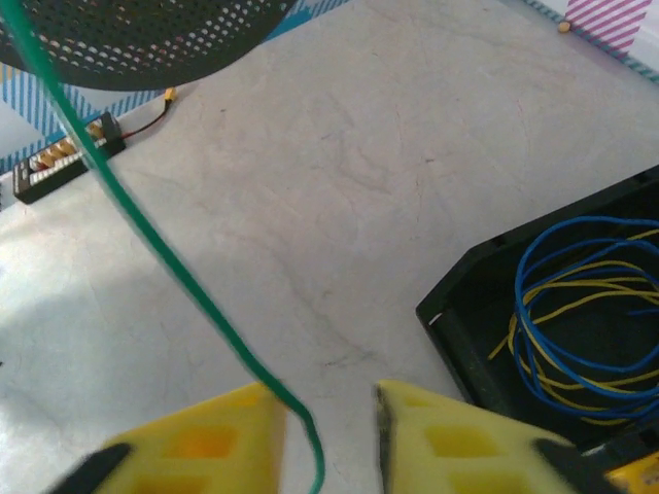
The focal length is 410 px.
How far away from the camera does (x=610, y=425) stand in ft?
0.745

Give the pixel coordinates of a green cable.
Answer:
[154,247]

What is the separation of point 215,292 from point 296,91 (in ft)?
0.863

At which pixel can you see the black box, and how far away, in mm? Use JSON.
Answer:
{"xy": [463, 340], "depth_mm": 245}

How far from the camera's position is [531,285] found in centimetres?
26.1

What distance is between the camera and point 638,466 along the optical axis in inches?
6.57

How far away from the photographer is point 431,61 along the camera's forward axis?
1.460 ft

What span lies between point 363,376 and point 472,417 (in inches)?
9.04

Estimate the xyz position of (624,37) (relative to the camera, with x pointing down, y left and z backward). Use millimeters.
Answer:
(-204, -290, -388)

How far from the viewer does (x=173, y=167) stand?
46.5cm

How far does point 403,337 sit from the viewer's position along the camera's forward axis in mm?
299

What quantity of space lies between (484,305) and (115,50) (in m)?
0.266

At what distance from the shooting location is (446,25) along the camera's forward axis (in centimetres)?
47.1

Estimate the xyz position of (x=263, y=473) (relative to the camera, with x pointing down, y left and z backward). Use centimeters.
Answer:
(3.8, 1.0, -6.8)

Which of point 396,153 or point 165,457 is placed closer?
point 165,457

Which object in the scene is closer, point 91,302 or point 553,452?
point 553,452

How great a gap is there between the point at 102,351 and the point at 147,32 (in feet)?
0.940

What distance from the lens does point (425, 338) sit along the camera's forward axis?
294 millimetres

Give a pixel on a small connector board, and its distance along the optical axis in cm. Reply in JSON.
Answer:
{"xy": [62, 160], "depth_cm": 49.8}

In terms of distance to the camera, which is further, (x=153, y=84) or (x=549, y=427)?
(x=549, y=427)
